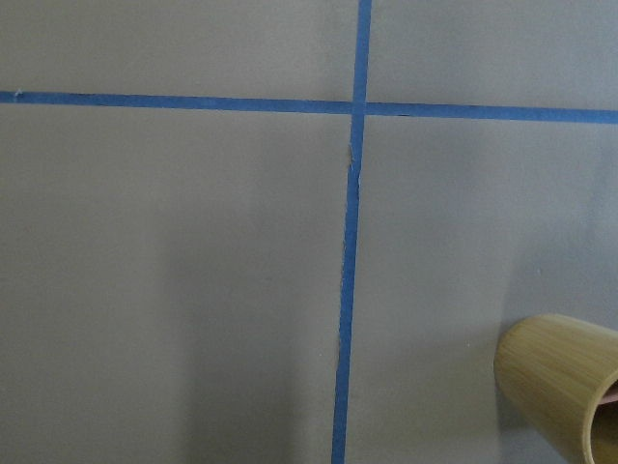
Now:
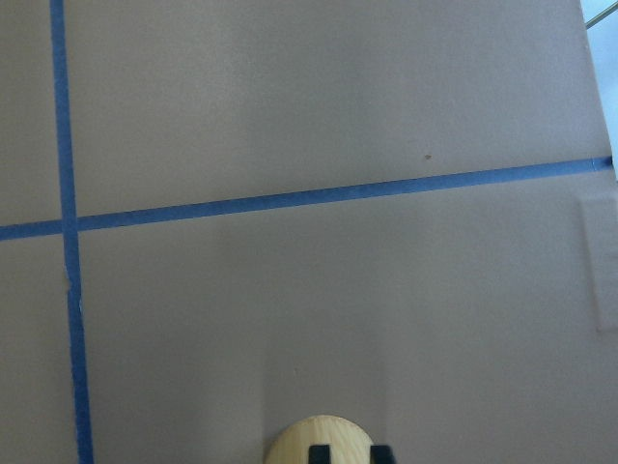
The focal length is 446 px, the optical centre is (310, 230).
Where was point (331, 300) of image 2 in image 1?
[584, 213]
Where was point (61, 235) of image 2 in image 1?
[350, 115]
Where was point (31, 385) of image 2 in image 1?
[309, 238]
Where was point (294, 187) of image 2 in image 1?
[567, 103]
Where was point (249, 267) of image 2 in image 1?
[512, 170]
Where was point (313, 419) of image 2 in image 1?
[550, 314]
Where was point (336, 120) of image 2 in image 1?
[617, 46]
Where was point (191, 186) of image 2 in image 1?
[470, 88]
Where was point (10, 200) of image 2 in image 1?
[310, 79]
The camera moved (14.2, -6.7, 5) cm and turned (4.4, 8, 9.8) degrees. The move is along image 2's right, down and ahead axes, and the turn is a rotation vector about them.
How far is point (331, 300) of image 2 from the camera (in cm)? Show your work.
Match in image 1: (584, 213)
Lens distortion: small
Without the rotation = (584, 213) rotated by (-4.4, -8, -9.8) degrees = (501, 209)
Shift in x = 501 − 331 = 170 px
Pixels from centre = 501 − 310 = 191 px
Depth = (focal length × move right − pixels from centre × move ahead) / shift = (446 × 14.2 − 191 × 5) / 170 = (6333.2 − 955) / 170 = 5378.2 / 170 = 31.6 cm
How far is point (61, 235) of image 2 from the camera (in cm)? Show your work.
Match in image 1: (350, 115)
Lens distortion: small
Without the rotation = (350, 115) rotated by (-4.4, -8, -9.8) degrees = (271, 151)
Shift in x = 271 − 61 = 210 px
Pixels from centre = 271 − 310 = -39 px
Depth = (focal length × move right − pixels from centre × move ahead) / shift = (446 × 14.2 − (-39) × 5) / 210 = (6333.2 − (-195)) / 210 = 6528.2 / 210 = 31.1 cm
